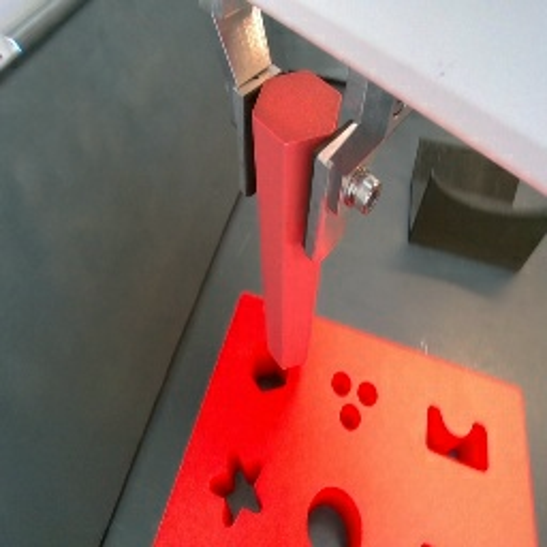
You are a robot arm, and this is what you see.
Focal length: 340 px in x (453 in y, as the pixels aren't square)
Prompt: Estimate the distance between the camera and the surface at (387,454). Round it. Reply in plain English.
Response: 23 centimetres, roughly.

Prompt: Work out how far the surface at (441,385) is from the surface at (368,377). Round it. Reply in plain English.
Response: Straight line: 6 centimetres.

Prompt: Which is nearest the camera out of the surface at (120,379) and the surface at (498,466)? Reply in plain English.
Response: The surface at (498,466) is in front.

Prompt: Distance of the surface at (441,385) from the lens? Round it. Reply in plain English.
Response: I'd estimate 26 centimetres.

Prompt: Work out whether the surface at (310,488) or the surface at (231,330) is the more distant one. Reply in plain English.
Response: The more distant is the surface at (231,330).

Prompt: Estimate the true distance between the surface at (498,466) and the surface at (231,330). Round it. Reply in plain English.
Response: I get 21 centimetres.

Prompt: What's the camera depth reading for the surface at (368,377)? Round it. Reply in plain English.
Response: It's roughly 26 centimetres from the lens.

